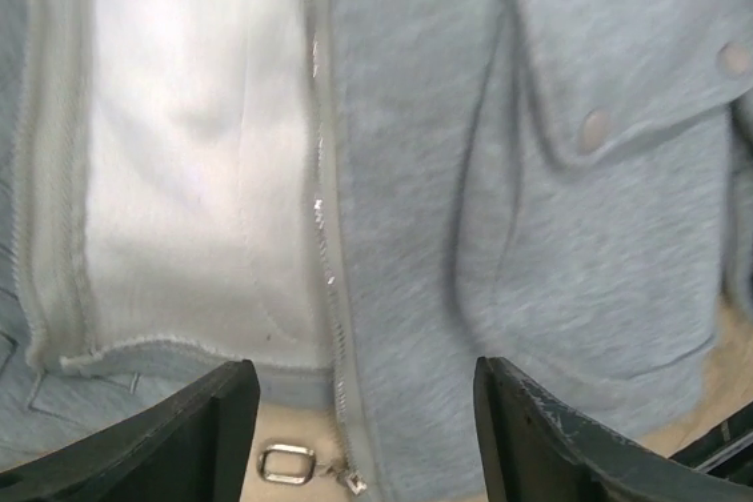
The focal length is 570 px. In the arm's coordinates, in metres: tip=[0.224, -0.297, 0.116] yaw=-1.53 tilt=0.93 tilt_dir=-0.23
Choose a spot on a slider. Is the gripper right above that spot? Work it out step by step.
Slider: at (355, 484)
Spot straight below the gripper: (310, 349)
Gap right in the picture ≈ 0.026 m
Gap up in the picture ≈ -0.062 m
Picture right, in the arm's axes = (cos(yaw), sin(yaw)) = (cos(-1.53), sin(-1.53)) = (0.041, -0.999)
Picture up, in the arm's axes = (-sin(yaw), cos(yaw)) = (0.999, 0.041)
Move = gap right × picture right + gap up × picture up = 0.026 × (0.041, -0.999) + (-0.062) × (0.999, 0.041) = (-0.061, -0.029) m
New position = tip + move = (0.224, -0.297) + (-0.061, -0.029) = (0.163, -0.326) m
Distance to move = √((-0.061)² + (-0.029)²) = 0.068 m
Lined up (within 0.02 m)? 0.068 ≥ 0.02, so no
